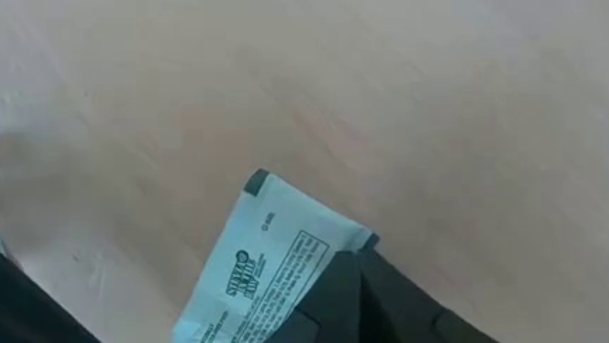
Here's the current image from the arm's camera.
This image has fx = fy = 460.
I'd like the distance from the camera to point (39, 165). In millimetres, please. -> Around 113 mm.
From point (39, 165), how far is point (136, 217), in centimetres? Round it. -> Around 3 cm.
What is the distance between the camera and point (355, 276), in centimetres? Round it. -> Around 9 cm.
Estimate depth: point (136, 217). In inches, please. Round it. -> Around 4 in.
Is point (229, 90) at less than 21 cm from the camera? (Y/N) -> Y.
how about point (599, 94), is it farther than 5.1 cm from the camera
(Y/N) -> Y.
